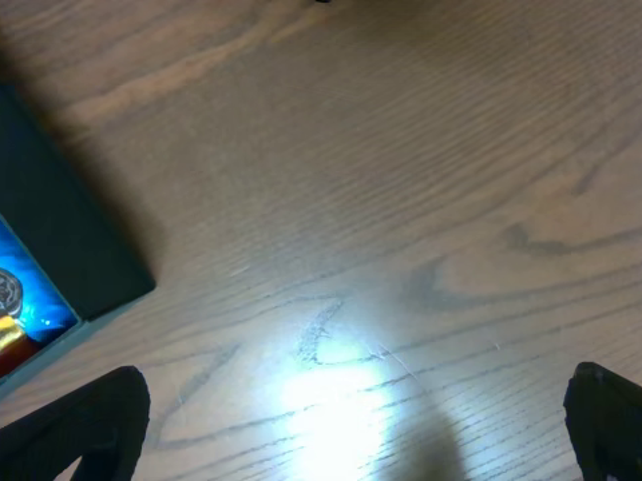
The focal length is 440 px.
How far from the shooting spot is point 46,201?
10.76 inches

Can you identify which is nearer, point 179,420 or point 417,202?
point 417,202

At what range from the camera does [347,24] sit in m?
0.286

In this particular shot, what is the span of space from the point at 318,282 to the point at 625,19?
267mm

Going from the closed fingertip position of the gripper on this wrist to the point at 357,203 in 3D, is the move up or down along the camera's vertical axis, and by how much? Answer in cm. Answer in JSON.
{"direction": "up", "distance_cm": 6.0}

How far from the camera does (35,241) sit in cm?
24.9

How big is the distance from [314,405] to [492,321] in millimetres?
143

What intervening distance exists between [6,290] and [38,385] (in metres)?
0.131

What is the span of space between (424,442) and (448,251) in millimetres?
144

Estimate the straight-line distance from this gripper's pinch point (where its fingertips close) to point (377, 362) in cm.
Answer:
22.7

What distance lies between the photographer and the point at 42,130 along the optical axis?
0.319m

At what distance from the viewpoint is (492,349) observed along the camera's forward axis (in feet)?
0.987

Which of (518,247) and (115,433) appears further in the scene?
(518,247)

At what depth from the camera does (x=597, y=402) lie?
7.8 centimetres

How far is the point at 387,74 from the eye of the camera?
0.287m

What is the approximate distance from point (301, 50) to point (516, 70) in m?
0.144

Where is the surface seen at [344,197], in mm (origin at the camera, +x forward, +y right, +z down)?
(301, 17, -30)

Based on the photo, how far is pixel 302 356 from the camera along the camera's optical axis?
0.319 m

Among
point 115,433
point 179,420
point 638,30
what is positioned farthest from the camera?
point 179,420

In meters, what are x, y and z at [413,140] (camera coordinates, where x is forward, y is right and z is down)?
(0.290, 0.063, -0.067)

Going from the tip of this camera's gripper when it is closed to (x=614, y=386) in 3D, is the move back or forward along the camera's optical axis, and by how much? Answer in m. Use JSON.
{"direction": "back", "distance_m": 0.019}

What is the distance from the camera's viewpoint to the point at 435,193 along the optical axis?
0.292 m

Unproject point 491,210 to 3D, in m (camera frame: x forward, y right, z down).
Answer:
(0.289, 0.117, -0.021)

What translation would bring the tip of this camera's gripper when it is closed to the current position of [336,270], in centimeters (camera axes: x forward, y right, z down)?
(21.3, 0.5, -1.3)

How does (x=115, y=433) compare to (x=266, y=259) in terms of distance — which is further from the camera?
(x=266, y=259)

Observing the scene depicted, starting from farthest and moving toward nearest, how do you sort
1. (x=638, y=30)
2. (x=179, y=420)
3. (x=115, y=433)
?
(x=179, y=420) → (x=638, y=30) → (x=115, y=433)

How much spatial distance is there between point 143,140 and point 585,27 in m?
0.307
